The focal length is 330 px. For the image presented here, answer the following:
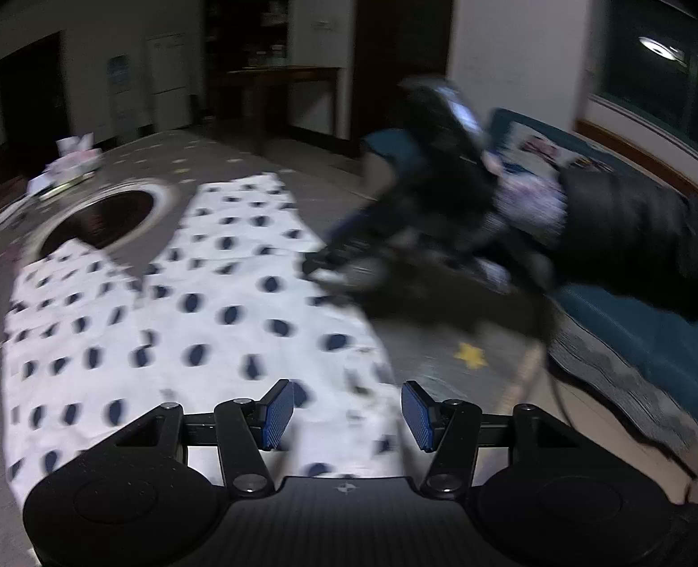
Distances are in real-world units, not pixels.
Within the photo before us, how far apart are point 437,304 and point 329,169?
2309mm

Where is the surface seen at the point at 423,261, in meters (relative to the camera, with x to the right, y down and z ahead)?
(0.081, -0.025, 0.356)

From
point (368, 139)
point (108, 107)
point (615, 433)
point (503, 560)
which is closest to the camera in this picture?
point (503, 560)

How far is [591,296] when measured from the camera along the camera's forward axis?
0.869 m

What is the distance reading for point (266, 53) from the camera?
94.01 inches

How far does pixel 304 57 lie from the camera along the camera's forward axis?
245.2cm

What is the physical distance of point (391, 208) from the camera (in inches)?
8.11

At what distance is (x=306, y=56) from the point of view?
7.997ft

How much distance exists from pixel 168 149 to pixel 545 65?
5.839 ft

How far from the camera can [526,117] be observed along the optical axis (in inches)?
52.41

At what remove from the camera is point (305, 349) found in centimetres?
24.4

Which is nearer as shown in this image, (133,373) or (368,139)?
(133,373)

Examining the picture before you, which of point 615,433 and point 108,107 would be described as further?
point 108,107

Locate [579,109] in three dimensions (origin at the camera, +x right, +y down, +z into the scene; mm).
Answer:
(1218, -957, 1277)

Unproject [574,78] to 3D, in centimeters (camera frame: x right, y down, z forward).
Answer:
(115.3, -108.3, 117.3)

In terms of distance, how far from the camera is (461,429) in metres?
0.079

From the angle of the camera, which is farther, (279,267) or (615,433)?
(615,433)

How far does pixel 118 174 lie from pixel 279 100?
271.0 cm

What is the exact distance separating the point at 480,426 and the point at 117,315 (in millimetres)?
298

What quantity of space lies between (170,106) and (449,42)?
3.646 metres

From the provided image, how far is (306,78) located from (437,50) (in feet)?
3.195

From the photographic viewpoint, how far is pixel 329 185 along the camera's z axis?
1.668 ft

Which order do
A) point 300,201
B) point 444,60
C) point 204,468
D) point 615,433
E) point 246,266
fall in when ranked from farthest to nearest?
point 444,60
point 615,433
point 300,201
point 246,266
point 204,468
